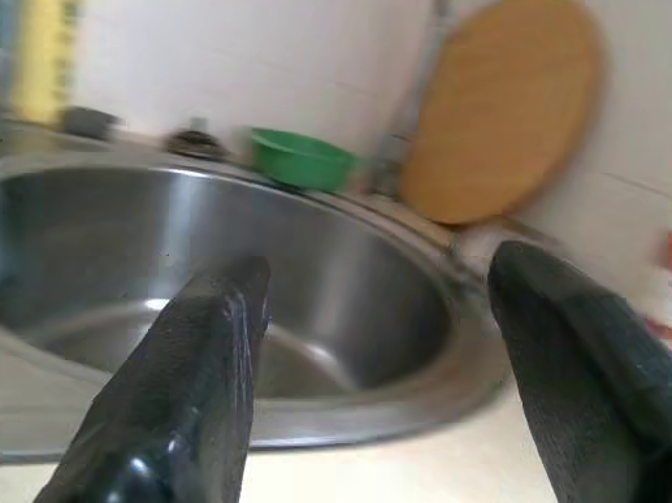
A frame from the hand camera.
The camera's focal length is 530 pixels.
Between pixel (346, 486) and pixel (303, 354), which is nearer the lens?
Pixel (346, 486).
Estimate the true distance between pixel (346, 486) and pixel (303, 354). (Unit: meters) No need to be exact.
0.36 m.
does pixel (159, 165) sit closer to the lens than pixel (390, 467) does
No.
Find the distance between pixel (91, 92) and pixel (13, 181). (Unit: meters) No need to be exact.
0.20 m.
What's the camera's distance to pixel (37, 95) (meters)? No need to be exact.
0.53 m.
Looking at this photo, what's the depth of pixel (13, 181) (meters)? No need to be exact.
0.42 m.
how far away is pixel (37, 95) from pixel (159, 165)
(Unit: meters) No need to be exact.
0.14 m.
